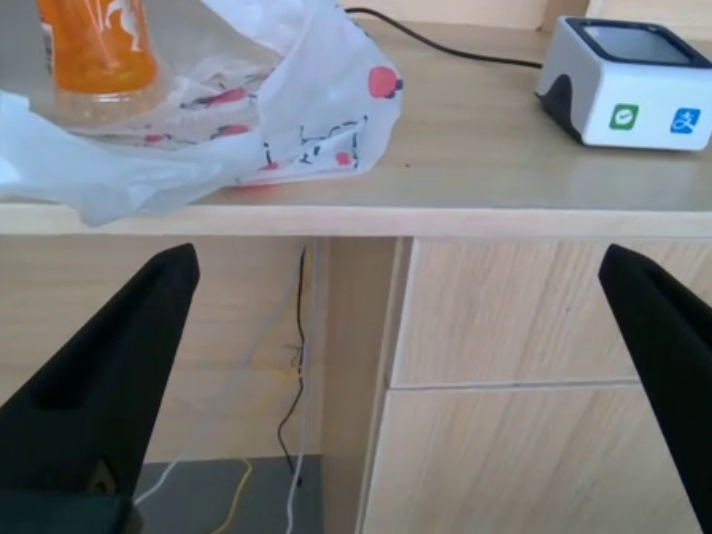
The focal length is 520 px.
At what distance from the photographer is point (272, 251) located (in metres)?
0.799

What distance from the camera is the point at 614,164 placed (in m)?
0.345

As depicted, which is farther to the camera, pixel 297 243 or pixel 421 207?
pixel 297 243

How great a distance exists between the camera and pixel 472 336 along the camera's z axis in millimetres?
359

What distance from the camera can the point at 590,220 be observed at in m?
0.302

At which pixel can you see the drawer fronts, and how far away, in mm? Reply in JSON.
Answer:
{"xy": [574, 447], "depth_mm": 466}

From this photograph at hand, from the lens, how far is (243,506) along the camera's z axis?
3.373ft

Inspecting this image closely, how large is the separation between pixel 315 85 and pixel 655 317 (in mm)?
245

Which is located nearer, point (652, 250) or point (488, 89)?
point (652, 250)

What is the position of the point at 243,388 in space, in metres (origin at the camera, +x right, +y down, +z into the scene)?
(-0.217, 0.233, 0.985)

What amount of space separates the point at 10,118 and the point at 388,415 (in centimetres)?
31.1

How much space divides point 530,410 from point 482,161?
0.219m

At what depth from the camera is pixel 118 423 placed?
0.086 metres

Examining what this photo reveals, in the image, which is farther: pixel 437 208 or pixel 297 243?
pixel 297 243

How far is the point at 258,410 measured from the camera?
102.6 centimetres

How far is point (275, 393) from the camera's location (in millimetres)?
995

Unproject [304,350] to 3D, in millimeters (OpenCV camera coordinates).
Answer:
(-95, 151, 926)

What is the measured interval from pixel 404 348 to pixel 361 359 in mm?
97
